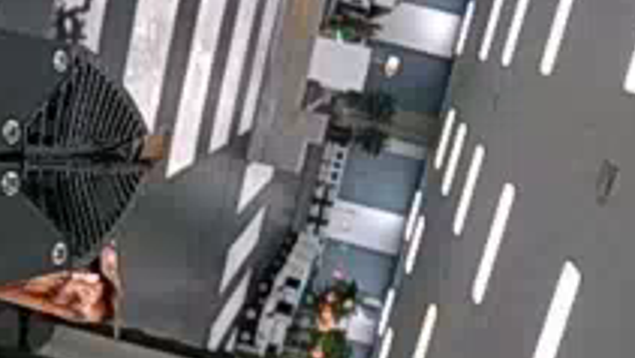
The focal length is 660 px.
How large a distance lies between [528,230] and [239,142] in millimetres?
2722

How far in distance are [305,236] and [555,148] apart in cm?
905.7

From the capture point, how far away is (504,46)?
882.6 centimetres

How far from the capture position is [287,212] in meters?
12.19

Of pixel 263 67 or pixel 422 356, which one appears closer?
pixel 263 67

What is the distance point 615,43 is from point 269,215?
6.10m

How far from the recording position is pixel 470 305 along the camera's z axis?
6.94 meters

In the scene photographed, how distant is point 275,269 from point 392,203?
459.8 centimetres

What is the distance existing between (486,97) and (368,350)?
24.993 feet

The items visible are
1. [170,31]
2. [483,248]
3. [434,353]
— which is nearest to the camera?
[170,31]

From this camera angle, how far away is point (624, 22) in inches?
170.98

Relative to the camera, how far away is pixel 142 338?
2.88 meters

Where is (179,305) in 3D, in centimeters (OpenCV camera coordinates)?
(-115.2, 105.9, 556.8)

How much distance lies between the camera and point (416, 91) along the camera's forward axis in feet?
47.99

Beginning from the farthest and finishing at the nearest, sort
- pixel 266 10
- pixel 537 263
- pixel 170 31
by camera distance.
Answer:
pixel 266 10, pixel 537 263, pixel 170 31

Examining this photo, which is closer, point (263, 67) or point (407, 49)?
point (263, 67)

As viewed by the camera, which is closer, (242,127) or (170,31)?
(170,31)

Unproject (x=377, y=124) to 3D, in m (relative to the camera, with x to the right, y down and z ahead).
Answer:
(1.392, -1.242, 14.845)

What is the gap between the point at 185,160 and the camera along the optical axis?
4.54m

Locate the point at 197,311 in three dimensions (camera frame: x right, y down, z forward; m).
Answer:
(-1.149, 1.275, 6.393)

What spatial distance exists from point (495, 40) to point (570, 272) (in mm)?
6225

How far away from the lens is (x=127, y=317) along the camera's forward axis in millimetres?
4202

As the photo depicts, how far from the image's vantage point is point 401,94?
14.69 meters
